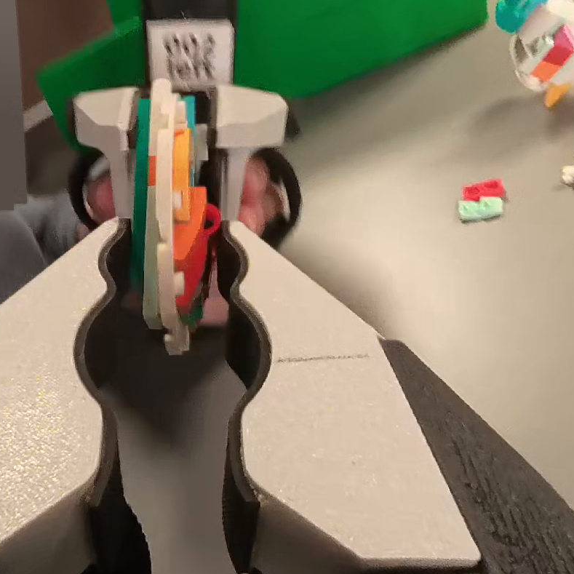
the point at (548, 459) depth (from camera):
8 inches.
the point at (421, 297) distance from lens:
10 inches.
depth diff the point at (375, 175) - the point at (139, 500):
3 inches.
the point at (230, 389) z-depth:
11 inches.
